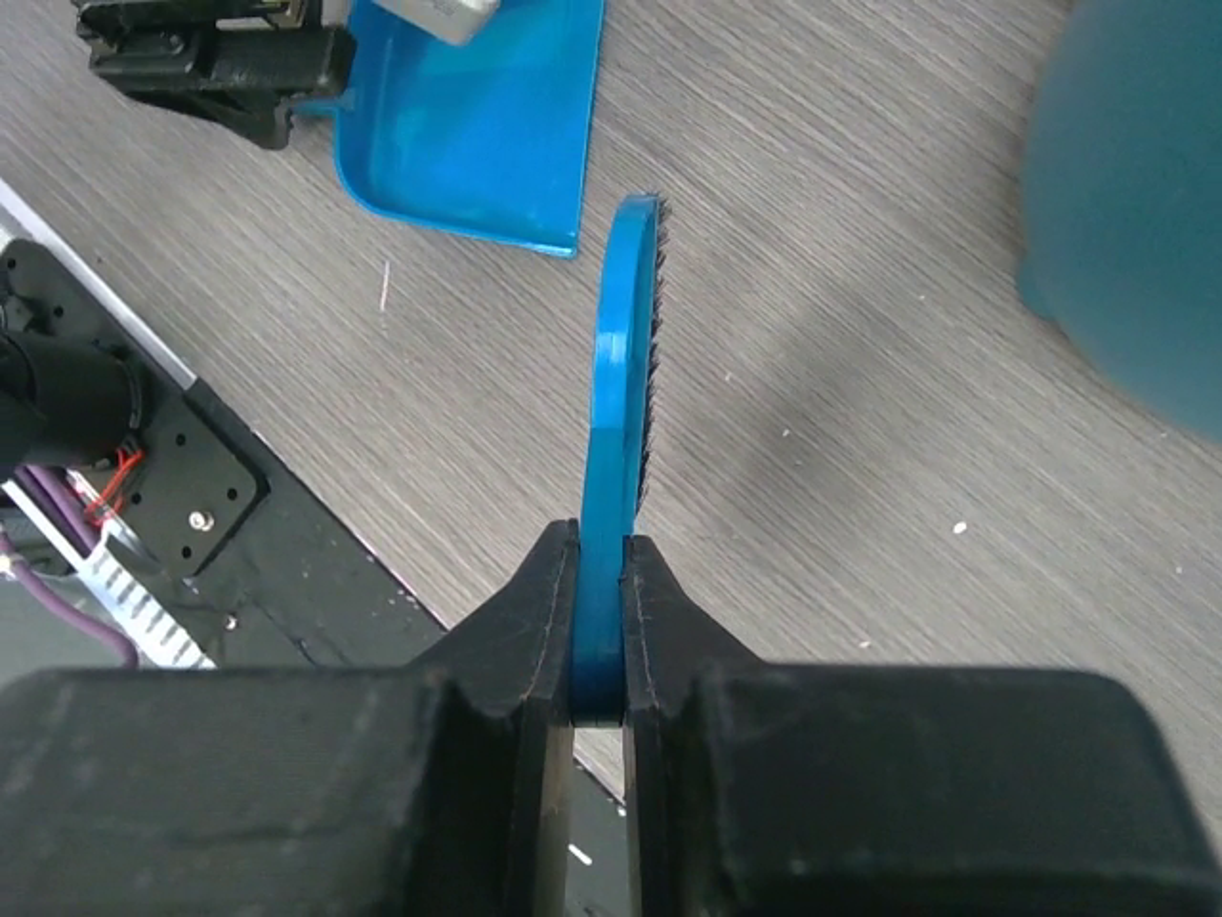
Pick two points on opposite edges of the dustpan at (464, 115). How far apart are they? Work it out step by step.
True span ≈ 11.3 cm
Opposite edges: (337, 101), (588, 129)
Span in the image = √((588 - 337)² + (129 - 101)²) = 253 px
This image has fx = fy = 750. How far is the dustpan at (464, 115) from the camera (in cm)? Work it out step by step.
Depth = focal length · true span / span in the image = 750 · 11.3 / 253 = 33.5 cm
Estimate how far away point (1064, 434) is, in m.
0.30
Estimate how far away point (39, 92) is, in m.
0.40
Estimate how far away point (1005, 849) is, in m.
0.03
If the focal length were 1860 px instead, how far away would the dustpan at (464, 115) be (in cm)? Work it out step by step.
Depth = focal length · true span / span in the image = 1860 · 11.3 / 253 = 83.1 cm
